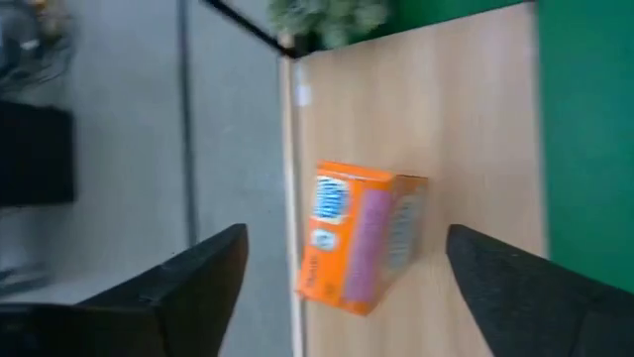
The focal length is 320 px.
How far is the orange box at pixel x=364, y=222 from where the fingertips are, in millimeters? Distance is 42 mm.
